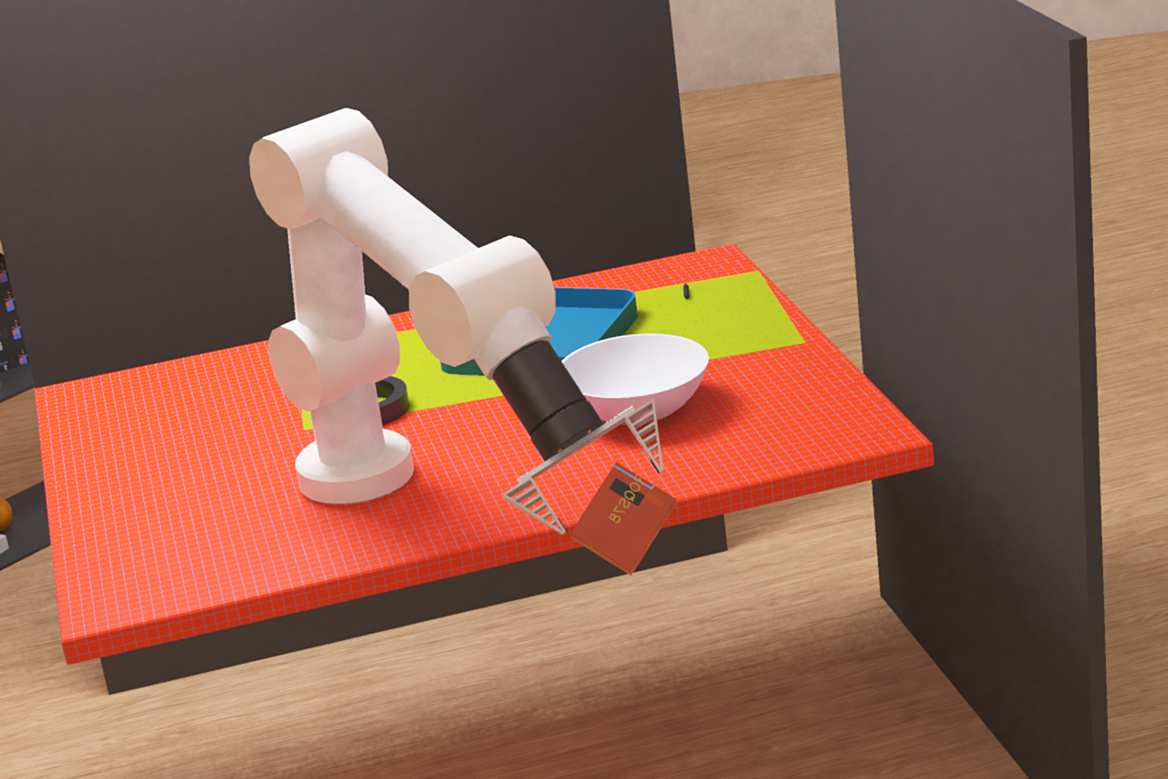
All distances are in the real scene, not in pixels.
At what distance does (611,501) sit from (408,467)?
42.3 cm

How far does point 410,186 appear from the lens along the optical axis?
128.93 inches

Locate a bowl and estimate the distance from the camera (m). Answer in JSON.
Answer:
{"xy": [638, 373], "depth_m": 2.754}

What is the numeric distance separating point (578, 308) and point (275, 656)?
33.42 inches

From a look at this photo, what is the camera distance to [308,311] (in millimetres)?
2495

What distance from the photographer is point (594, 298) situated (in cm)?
299.2

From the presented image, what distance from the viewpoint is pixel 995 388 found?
2803 millimetres

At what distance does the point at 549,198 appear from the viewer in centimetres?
333.5

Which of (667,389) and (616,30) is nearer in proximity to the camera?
(667,389)

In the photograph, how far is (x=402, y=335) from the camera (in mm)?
3000

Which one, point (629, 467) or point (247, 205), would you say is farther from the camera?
point (247, 205)

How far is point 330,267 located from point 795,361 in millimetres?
618

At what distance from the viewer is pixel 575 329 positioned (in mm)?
2939

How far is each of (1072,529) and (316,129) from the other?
0.98m

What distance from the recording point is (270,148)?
7.866 ft

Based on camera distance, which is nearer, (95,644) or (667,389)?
(95,644)

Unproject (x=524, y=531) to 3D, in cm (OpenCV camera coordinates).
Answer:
(-6.4, 15.1, 246.0)

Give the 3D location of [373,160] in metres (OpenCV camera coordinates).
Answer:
(-0.221, -0.241, 2.428)
